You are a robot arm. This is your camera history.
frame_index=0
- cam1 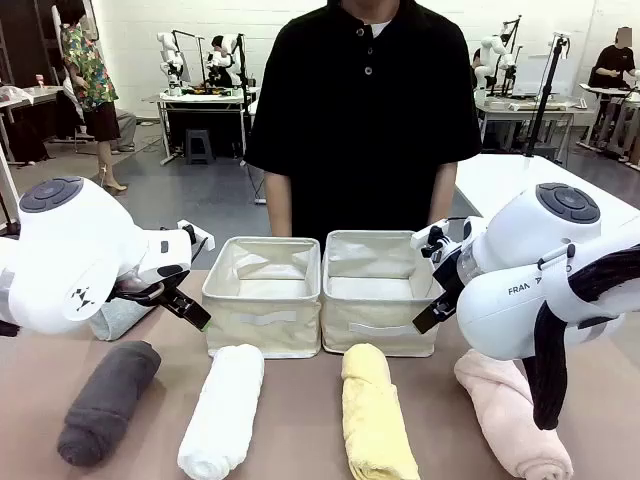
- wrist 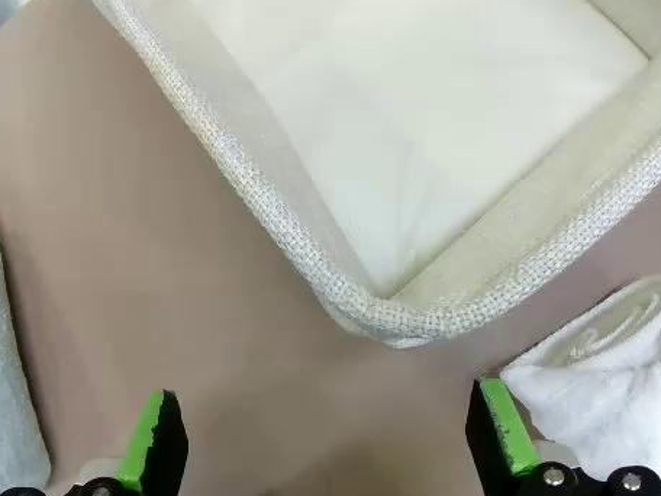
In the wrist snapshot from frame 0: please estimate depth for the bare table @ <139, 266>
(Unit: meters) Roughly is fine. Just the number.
0.26

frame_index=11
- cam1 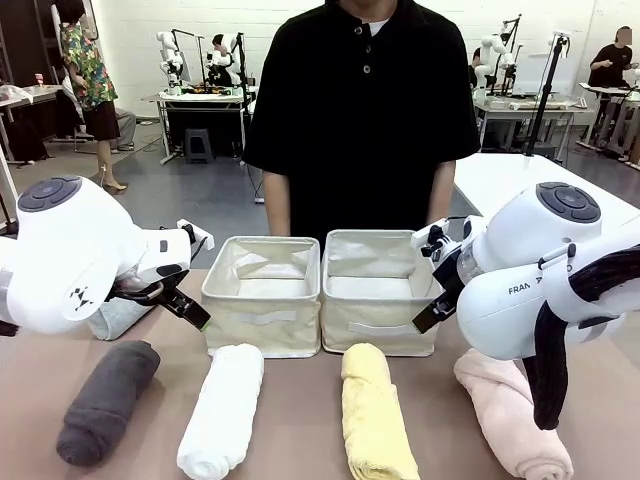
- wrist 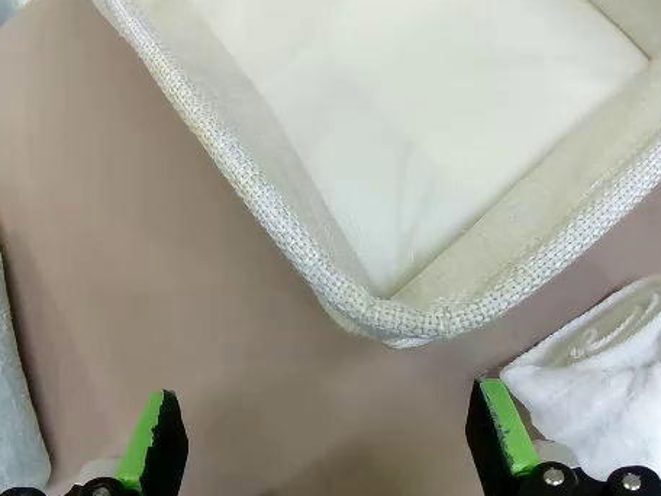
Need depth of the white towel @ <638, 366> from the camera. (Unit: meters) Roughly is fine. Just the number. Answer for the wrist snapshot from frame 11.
0.16

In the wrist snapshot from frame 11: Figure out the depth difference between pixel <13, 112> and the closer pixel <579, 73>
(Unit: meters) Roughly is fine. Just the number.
0.04

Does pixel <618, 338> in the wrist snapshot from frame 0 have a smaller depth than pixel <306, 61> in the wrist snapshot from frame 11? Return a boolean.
true

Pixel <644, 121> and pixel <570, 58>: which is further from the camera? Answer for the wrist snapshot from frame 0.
pixel <570, 58>

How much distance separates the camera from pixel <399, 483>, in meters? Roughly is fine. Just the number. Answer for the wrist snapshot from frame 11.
0.23

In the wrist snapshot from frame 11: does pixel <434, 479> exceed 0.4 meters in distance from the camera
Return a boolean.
false

